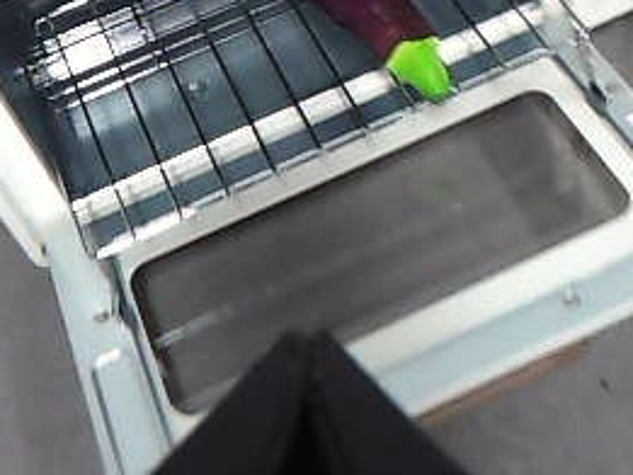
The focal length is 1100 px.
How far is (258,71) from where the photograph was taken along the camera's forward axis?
58.3cm

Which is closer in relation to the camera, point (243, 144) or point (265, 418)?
point (265, 418)

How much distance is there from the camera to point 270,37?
0.594 m

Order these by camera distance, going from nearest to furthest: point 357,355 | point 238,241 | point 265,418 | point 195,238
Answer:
point 265,418 → point 357,355 → point 195,238 → point 238,241

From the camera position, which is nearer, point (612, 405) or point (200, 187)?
point (612, 405)

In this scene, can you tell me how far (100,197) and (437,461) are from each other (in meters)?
0.452

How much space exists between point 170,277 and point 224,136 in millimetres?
80

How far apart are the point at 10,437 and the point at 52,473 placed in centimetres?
3.1

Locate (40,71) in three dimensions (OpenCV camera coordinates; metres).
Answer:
(-0.150, -0.090, 0.591)

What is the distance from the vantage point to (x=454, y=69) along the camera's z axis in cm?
55.4

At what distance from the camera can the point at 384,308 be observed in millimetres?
535

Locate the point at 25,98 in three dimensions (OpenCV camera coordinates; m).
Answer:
(-0.139, -0.066, 0.519)

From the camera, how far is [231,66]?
1.932 feet

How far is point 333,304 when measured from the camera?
0.542 metres

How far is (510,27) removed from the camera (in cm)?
55.6

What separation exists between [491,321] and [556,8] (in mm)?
178

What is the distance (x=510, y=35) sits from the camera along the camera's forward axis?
21.88 inches
